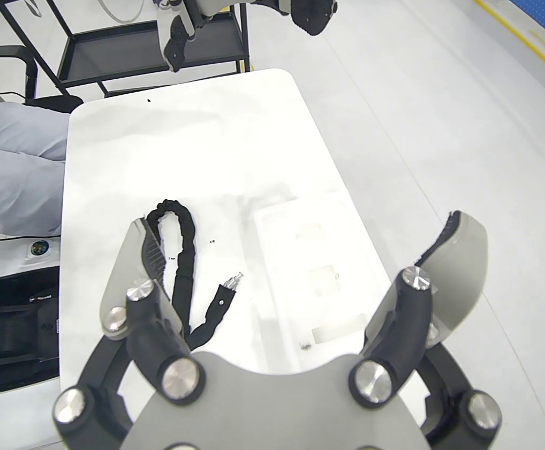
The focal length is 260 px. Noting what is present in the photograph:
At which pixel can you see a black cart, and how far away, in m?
(113, 38), 1.046 m

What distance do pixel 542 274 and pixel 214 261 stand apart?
1506 mm

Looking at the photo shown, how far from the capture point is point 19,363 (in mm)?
721

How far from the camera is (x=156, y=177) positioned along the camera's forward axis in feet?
1.87

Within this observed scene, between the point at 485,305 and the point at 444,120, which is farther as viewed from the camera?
the point at 444,120

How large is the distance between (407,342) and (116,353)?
86 millimetres

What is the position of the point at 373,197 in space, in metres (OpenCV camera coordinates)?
(0.491, -0.135, 1.229)

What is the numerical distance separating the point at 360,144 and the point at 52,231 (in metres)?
1.33

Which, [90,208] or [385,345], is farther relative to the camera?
[90,208]

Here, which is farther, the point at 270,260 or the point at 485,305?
the point at 485,305

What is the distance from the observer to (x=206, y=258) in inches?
20.10

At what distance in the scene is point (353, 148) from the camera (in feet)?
4.39

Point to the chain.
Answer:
[185, 248]

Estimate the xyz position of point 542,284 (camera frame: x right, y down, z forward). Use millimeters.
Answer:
(1248, 285, 1072)

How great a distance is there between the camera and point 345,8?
6.062 feet

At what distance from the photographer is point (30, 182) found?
64.1 centimetres

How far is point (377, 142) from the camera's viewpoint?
1.36 meters

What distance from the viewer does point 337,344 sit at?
42.8 centimetres

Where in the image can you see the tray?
(273, 275)

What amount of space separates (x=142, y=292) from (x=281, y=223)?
415mm
